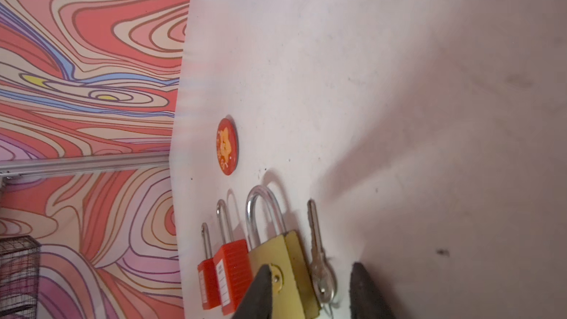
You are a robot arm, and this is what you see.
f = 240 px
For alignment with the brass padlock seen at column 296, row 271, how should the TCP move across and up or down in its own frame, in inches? Left by 0.2 inches, down by 0.9 inches.
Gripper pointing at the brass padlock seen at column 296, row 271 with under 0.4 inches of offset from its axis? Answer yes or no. No.
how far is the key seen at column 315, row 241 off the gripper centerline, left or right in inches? Right by 0.2 inches.
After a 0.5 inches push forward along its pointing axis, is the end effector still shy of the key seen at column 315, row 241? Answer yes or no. Yes.
